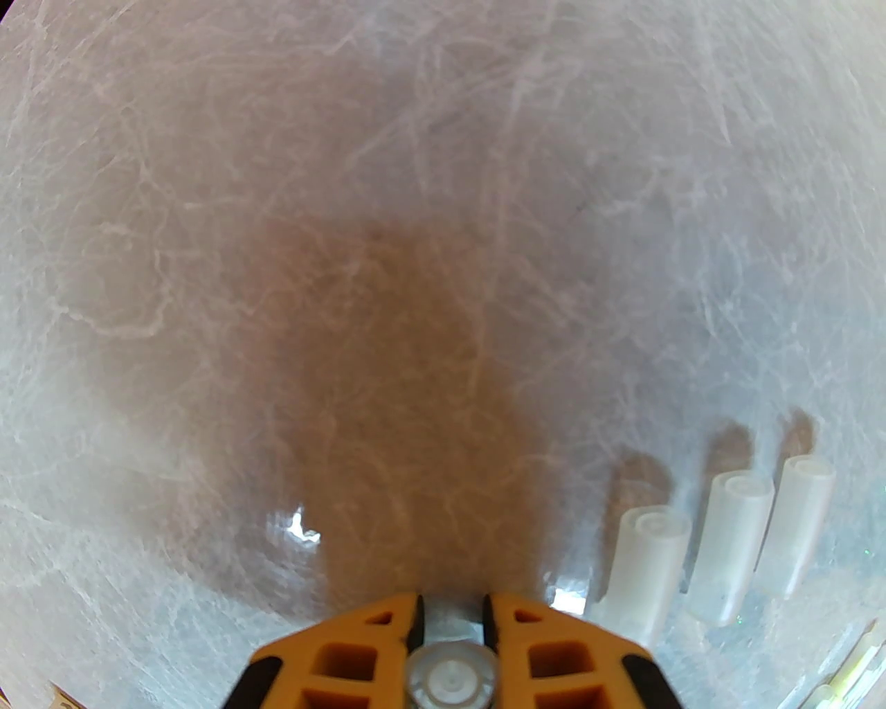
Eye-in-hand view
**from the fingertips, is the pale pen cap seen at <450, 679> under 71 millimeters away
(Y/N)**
Y

